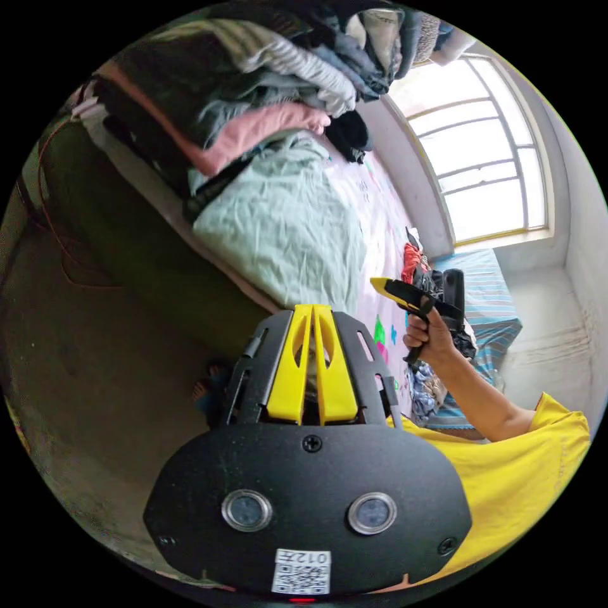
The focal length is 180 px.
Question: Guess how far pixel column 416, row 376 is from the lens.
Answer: Depth: 1042 mm.

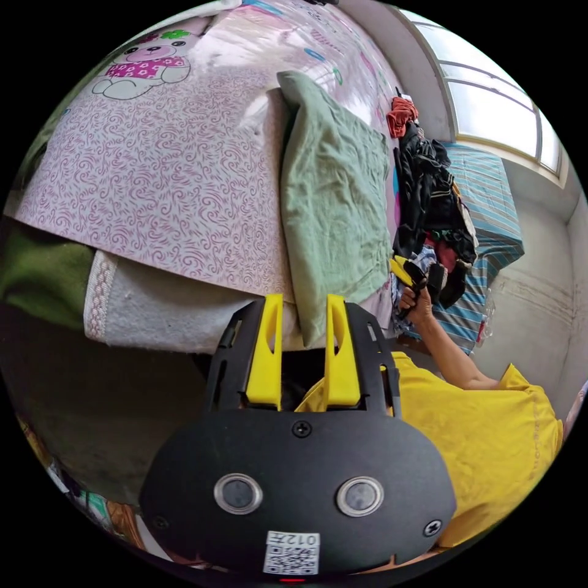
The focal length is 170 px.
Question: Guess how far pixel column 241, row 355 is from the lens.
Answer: Depth: 77 mm.

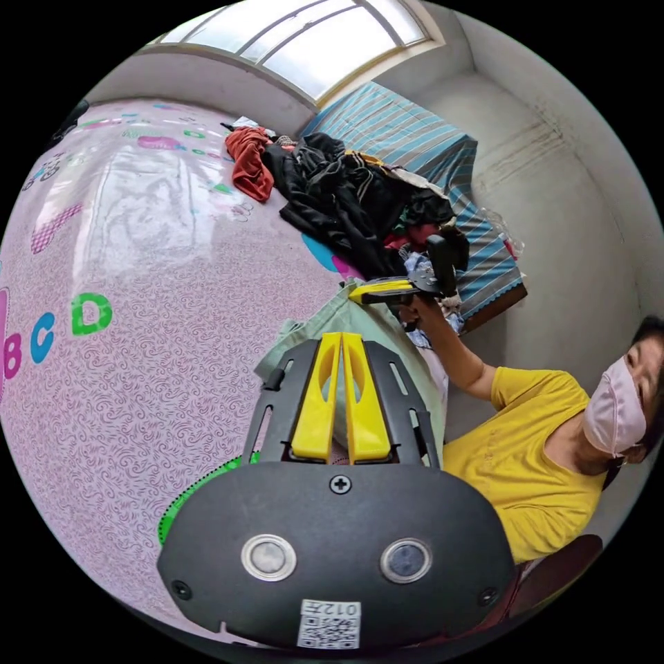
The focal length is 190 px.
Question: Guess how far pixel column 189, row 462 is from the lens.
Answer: Depth: 127 mm.

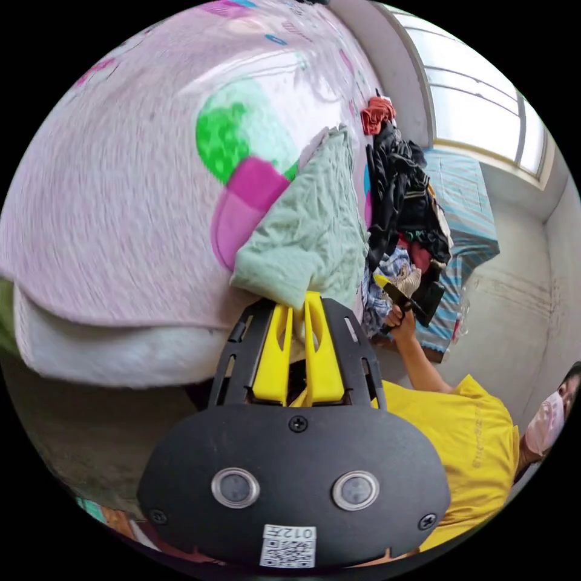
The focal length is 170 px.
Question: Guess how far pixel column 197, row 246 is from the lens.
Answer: Depth: 136 mm.

